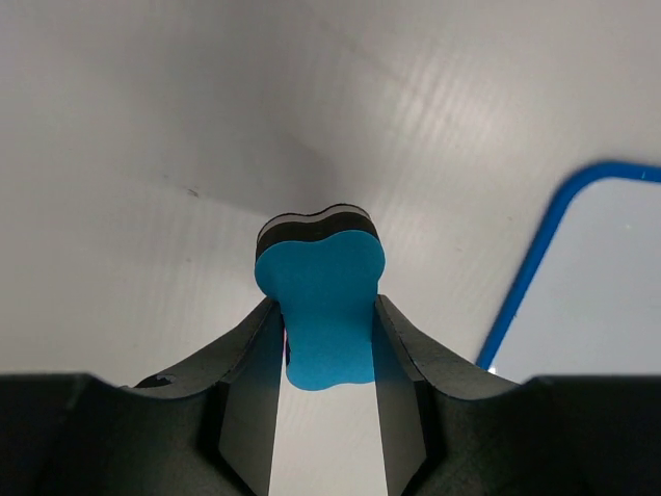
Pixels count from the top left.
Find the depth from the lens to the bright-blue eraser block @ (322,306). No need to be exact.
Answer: approximately 14 centimeters
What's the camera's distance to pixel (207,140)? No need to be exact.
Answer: approximately 16 centimeters
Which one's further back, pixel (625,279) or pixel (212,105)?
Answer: pixel (625,279)
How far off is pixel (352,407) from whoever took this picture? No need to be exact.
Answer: approximately 24 centimeters
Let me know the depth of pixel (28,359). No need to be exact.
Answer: approximately 21 centimeters
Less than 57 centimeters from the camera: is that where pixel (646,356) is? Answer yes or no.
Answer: yes
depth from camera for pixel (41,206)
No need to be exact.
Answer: approximately 17 centimeters
